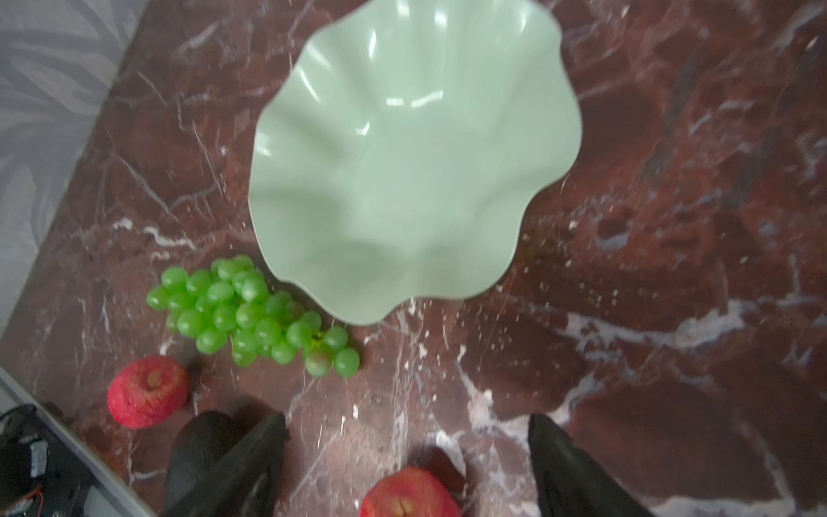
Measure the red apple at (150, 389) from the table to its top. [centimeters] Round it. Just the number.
5
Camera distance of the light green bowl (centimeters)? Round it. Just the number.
25
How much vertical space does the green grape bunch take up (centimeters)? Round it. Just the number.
6
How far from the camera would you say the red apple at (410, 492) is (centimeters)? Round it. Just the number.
16
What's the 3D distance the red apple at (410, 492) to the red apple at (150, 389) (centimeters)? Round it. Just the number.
24
